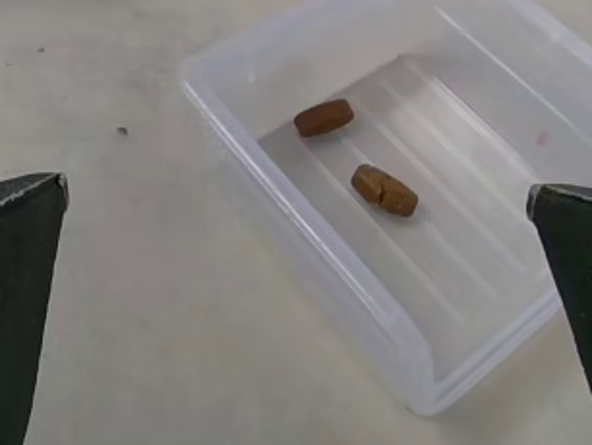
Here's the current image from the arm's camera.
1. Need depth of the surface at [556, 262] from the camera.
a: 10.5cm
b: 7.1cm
a
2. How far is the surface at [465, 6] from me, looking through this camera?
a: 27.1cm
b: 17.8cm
a
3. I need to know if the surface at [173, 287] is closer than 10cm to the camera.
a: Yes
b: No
b
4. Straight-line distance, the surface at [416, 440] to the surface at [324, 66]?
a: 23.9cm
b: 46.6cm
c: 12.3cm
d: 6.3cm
c
